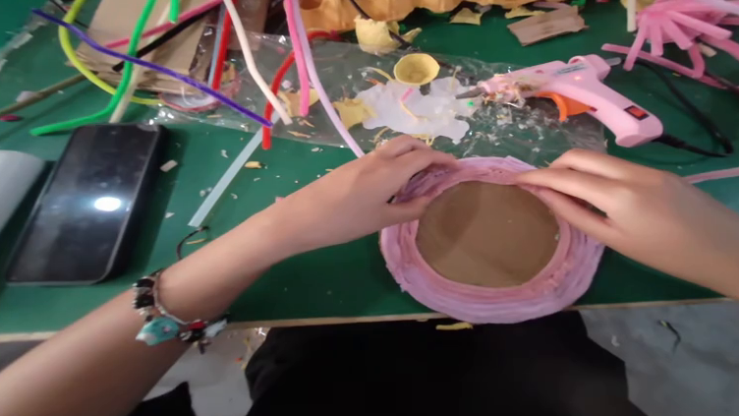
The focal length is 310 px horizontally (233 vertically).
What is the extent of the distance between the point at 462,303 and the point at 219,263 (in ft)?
0.478

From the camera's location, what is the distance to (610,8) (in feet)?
0.853

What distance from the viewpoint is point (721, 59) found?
0.235 metres

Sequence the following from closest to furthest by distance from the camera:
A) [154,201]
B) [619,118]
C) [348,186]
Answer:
[348,186] → [619,118] → [154,201]

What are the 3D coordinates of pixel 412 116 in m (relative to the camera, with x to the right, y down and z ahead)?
(0.037, -0.103, 0.249)

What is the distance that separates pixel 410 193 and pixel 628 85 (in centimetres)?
23.2

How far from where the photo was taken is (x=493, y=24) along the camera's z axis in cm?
26.9

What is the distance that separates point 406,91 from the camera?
249mm

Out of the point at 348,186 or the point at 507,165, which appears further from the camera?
the point at 507,165

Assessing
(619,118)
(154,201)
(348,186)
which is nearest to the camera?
(348,186)

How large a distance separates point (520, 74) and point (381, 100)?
0.117 m

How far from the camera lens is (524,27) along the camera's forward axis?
26.1cm

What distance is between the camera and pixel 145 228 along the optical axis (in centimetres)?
25.4

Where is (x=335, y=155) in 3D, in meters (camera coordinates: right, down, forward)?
(-0.028, -0.058, 0.256)

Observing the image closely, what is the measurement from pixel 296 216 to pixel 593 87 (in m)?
0.249

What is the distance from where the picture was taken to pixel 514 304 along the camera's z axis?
0.207 metres

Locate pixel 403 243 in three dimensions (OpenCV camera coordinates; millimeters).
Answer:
(24, 30, 221)

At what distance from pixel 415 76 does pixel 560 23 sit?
0.546 feet

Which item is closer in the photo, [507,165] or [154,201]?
[507,165]

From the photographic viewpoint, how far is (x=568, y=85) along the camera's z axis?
0.217m

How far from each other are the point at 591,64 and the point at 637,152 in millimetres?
100

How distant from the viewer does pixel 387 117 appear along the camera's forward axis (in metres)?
0.253
